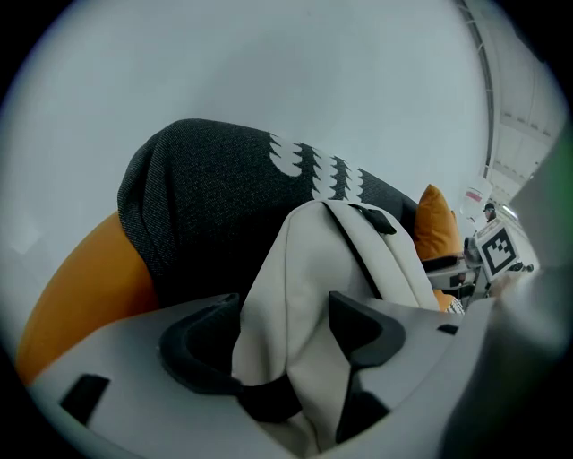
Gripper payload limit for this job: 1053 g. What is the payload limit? The payload limit is 1053 g.
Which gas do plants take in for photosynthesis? Plants take in carbon dioxide for photosynthesis.
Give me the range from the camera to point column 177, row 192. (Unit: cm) 12.1cm.
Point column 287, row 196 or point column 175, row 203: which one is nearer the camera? Point column 175, row 203.
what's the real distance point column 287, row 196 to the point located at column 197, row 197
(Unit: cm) 10.7cm.
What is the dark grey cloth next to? The cream item
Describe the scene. A fisheye view shows a gripper with black-tipped fingers at a cream, fabric-like item with dark strips. Behind it is a dark grey cloth with white markings, along with orange padded shapes and a pale surface. A black-and-white square marker is visible at the right.
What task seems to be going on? Handling a cream fabric-like item
